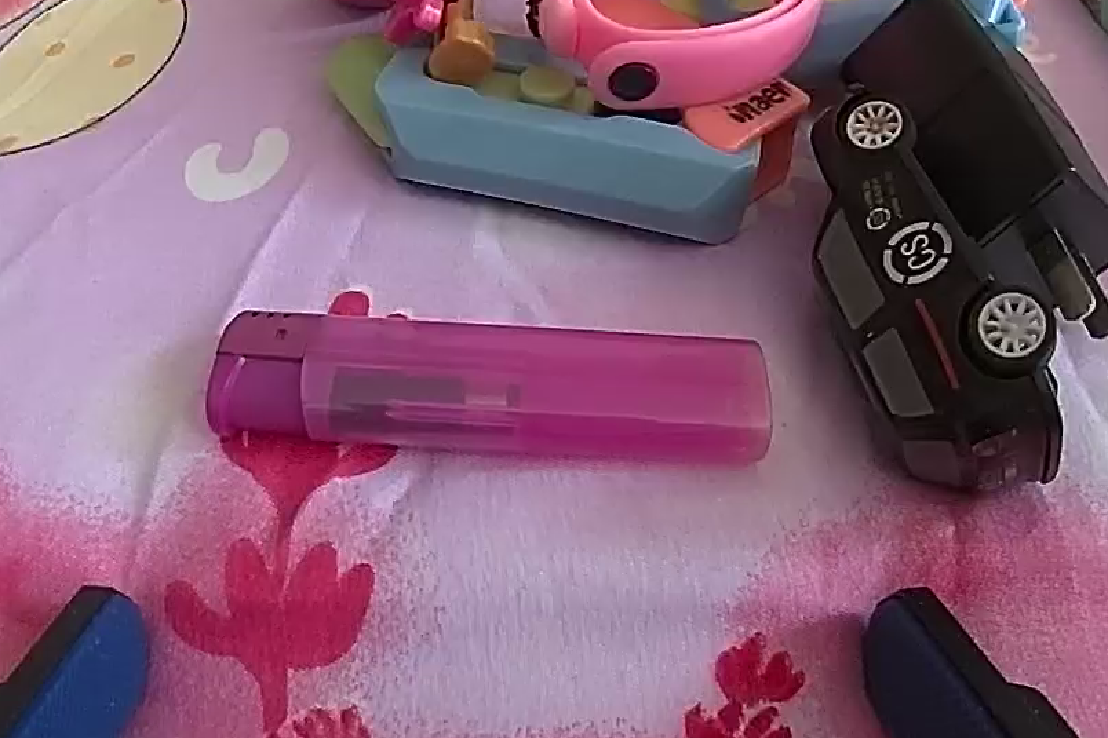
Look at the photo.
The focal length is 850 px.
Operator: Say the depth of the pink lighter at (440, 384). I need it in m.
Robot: 0.116
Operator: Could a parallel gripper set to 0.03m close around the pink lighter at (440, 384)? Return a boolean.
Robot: true
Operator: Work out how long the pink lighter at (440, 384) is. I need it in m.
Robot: 0.079
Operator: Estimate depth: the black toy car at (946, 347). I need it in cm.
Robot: 10.4
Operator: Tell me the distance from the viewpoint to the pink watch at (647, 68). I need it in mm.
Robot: 130
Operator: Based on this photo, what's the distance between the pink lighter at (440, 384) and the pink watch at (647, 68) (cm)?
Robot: 6.1
